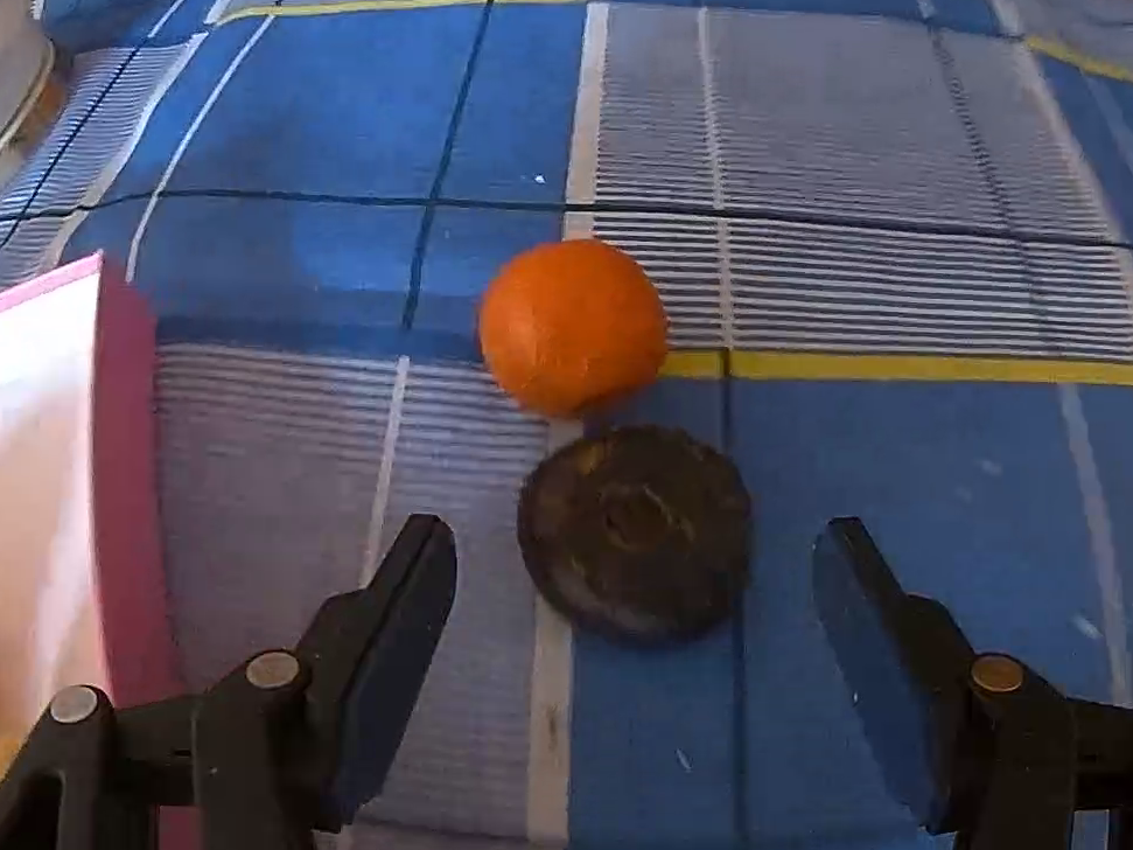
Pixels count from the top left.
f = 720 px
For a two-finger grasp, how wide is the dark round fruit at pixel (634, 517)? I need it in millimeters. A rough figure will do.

Around 44 mm.

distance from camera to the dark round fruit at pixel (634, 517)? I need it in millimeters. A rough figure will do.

Around 129 mm.

